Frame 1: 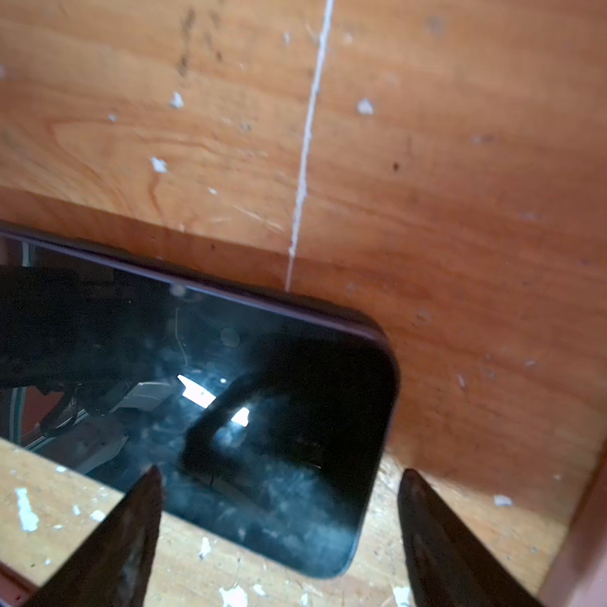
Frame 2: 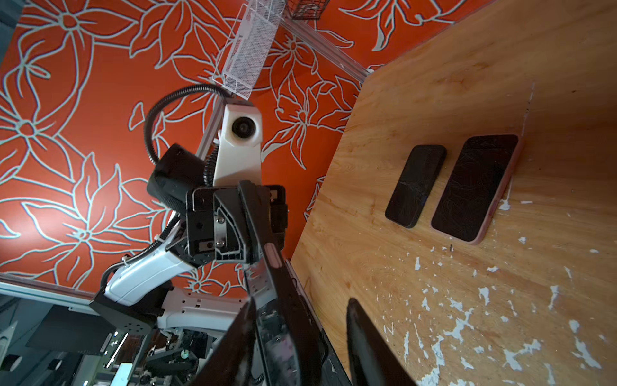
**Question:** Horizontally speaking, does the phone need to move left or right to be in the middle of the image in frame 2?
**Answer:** left

